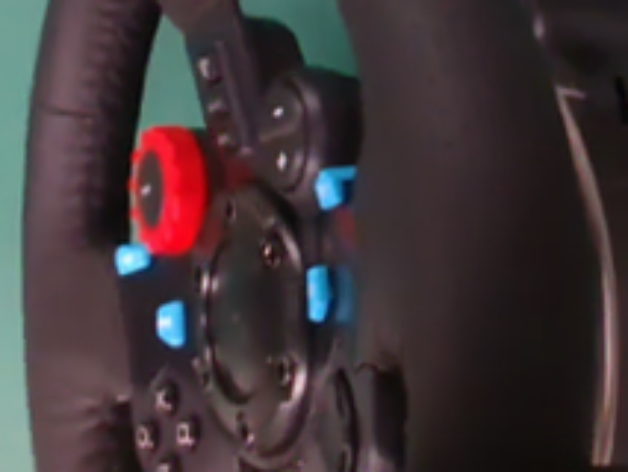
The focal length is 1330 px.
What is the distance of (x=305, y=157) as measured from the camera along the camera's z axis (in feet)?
1.02

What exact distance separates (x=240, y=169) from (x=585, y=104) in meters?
0.09

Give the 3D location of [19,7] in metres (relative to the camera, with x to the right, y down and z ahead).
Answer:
(-0.115, -0.090, 0.538)

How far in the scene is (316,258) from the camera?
314mm

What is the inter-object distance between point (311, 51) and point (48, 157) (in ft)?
0.38

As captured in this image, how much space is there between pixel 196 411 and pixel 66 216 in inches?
3.45

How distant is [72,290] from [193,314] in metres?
0.07

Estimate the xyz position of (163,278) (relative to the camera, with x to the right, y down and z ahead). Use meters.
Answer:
(-0.043, 0.012, 0.394)

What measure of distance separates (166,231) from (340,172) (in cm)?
8.9

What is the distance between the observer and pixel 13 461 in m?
0.57

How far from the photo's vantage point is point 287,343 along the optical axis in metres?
0.33

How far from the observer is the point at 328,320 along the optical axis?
31.1 centimetres

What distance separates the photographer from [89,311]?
1.403 feet

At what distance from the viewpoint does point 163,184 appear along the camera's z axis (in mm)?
374

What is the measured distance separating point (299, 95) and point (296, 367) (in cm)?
6.4

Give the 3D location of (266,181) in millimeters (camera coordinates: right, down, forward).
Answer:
(-12, -14, 333)

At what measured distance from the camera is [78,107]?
16.74 inches

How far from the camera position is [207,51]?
0.35m
